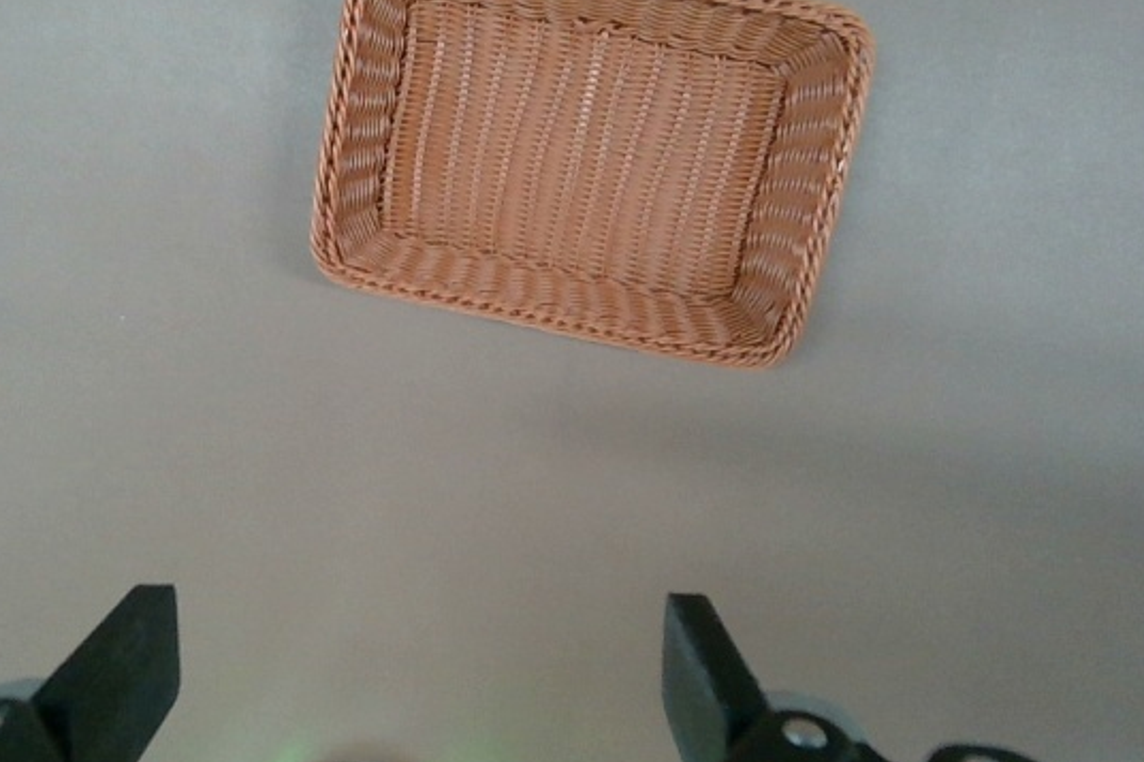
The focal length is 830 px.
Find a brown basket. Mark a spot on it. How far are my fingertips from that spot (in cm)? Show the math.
Where the fingertips would meet: pixel (422, 637), depth ≈ 16.4 cm
Brown basket: pixel (583, 144), depth ≈ 60.7 cm
Ahead = object depth - fingertip depth = 60.7 - 16.4 = 44.3 cm
Right of the fingertips ≈ 9.1 cm
Down from the fingertips ≈ -19.5 cm
Straight-line distance = sqrt(ahead^2 + right^2 + down^2) = sqrt(44.3^2 + 9.1^2 + (-19.5)^2) = 49.2 cm
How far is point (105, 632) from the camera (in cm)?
13.0
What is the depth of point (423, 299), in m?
0.581
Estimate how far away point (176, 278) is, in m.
0.641
